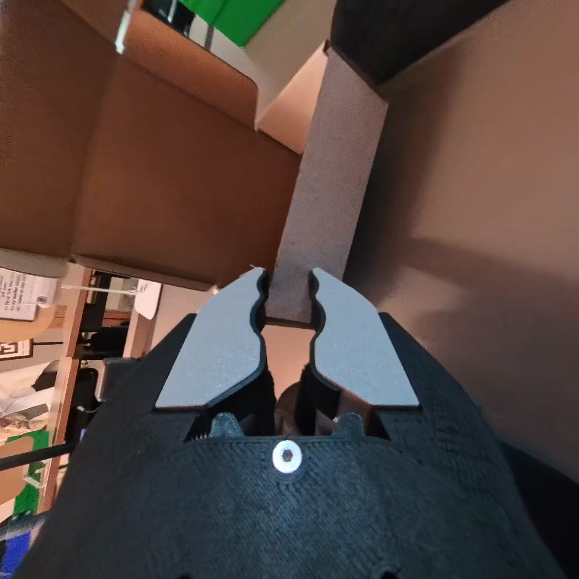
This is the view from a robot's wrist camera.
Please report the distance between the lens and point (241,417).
7.2 cm.
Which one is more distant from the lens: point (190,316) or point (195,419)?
Point (190,316).
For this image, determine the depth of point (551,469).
9.7 cm.
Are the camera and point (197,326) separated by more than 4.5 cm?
Yes.
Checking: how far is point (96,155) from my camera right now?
16.3 cm.
